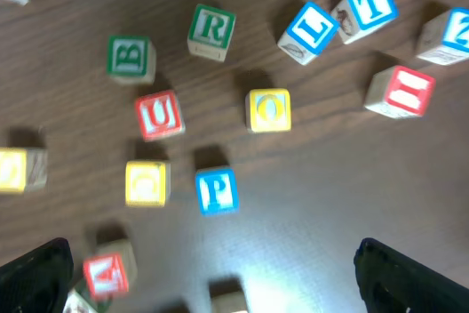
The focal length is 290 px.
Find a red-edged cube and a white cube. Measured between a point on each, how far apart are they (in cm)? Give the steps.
Red-edged cube: pixel (158, 111), depth ≈ 21.2 cm
White cube: pixel (452, 41), depth ≈ 21.3 cm
Gap in the image plane ≈ 22.5 cm
Depth gap = 21.3 - 21.2 = 0.1 cm
Straight-line distance = √(gap in the image plane² + depth gap²) = √(22.5² + 0.1²) = 22.5 cm
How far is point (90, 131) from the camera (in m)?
0.245
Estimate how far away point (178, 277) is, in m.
0.252
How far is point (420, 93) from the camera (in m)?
0.214
